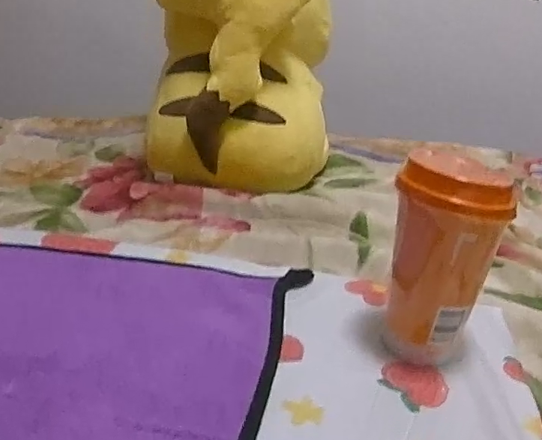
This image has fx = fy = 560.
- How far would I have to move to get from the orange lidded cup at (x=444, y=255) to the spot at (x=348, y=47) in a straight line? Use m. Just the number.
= 1.37
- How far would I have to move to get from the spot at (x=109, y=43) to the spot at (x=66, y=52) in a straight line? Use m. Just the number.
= 0.16
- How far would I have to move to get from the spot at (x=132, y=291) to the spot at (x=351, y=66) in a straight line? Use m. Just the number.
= 1.35
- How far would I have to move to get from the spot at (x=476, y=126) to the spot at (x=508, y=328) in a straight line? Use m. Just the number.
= 1.32
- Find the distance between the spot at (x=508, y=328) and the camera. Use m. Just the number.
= 0.43
